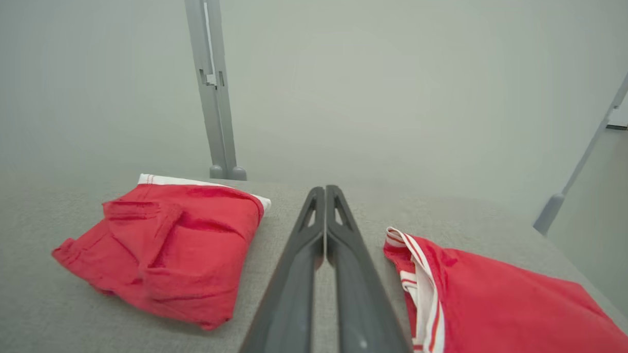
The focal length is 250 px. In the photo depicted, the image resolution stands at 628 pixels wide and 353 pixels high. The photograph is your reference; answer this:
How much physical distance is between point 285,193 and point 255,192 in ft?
0.152

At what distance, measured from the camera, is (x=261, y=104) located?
25.77 inches

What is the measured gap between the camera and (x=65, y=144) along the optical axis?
758 mm

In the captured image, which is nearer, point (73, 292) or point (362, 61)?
point (73, 292)

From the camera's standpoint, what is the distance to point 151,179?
307 mm

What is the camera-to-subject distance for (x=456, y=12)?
0.521 m

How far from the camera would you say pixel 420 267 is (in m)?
0.247

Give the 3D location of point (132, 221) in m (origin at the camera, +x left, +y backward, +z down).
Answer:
(0.174, -0.242, 0.043)

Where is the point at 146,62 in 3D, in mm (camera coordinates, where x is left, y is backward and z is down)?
(420, -625, -286)

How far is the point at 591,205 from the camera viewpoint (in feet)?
2.260

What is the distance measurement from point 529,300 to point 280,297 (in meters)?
0.268

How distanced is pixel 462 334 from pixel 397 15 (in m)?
0.586

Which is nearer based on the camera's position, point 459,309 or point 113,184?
point 459,309

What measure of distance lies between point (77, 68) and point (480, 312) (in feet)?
3.157

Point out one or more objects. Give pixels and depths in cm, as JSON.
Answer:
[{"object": "garment", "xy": [168, 246], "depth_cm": 22.3}, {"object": "slanted pole", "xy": [552, 210], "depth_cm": 70.7}]

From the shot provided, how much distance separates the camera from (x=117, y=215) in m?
0.248

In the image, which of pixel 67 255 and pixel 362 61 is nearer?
pixel 67 255

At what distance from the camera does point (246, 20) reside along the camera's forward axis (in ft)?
1.862
